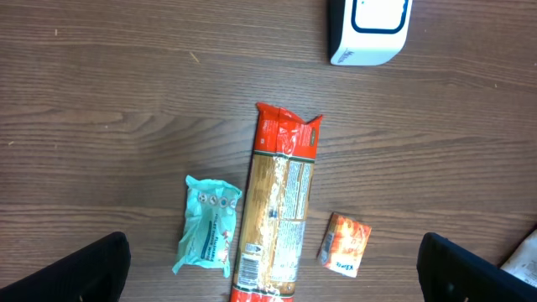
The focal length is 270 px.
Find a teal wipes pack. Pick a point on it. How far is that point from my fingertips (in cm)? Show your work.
Where the fingertips would meet: at (267, 248), depth ≈ 9.5 cm
Teal wipes pack: at (213, 196), depth ≈ 35.5 cm
Ahead = object depth − fingertip depth = 35.5 − 9.5 = 26.0 cm
Right of the fingertips ≈ -7.3 cm
Down from the fingertips ≈ 2.5 cm
Distance = √(ahead² + right² + down²) = √(26.0² + (-7.3)² + 2.5²) = 27.1 cm
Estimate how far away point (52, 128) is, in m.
0.34
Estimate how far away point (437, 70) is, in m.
0.43
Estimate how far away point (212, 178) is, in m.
0.38
